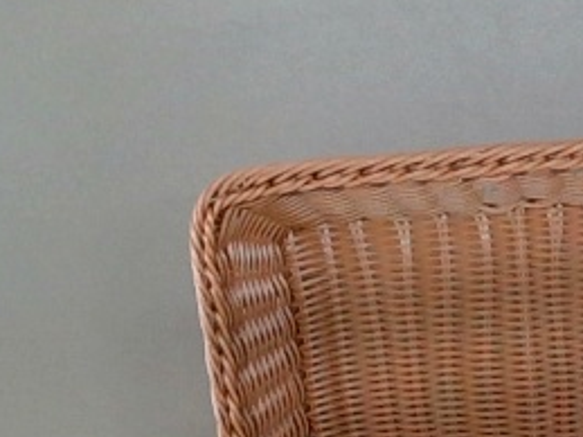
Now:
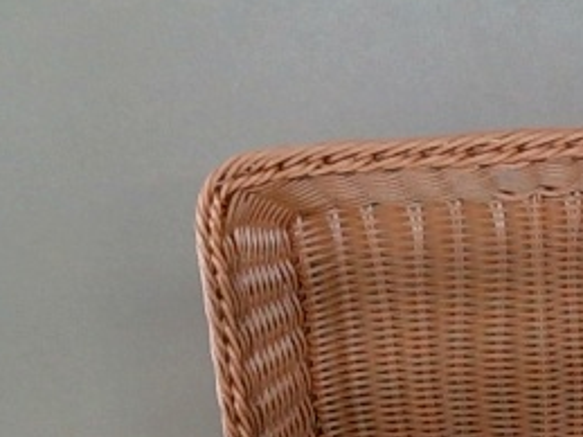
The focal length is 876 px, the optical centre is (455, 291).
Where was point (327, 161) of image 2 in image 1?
[316, 176]
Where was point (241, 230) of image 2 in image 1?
[235, 245]
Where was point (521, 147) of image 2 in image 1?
[501, 161]
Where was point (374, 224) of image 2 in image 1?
[364, 238]
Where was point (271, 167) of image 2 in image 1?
[262, 184]
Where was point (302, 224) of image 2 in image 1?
[294, 238]
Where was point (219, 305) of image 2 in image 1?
[213, 318]
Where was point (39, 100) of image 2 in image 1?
[39, 123]
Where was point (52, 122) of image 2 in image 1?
[53, 144]
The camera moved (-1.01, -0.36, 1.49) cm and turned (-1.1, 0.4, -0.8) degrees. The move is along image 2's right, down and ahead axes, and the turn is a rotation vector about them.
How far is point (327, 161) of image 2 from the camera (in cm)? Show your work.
Match in image 1: (316, 176)
Lens distortion: small
With the camera's turn undone = (316, 176) rotated by (1.1, -0.4, 0.8) degrees = (311, 157)
Disparity in x = 311 - 327 = -16 px
Pixels from centre = 311 - 455 = -144 px
Depth = (focal length × move right - pixels from centre × move ahead) / disparity = (876 × (-1.01) - (-144) × 1.49) / (-16) = (-884.76 - (-214.56)) / (-16) = -670.2 / (-16) = 41.9 cm
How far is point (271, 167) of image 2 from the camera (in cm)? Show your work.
Match in image 1: (262, 184)
Lens distortion: small
With the camera's turn undone = (262, 184) rotated by (1.1, -0.4, 0.8) degrees = (257, 164)
Disparity in x = 257 - 271 = -14 px
Pixels from centre = 257 - 455 = -198 px
Depth = (focal length × move right - pixels from centre × move ahead) / disparity = (876 × (-1.01) - (-198) × 1.49) / (-14) = (-884.76 - (-295.02)) / (-14) = -589.74 / (-14) = 42.1 cm
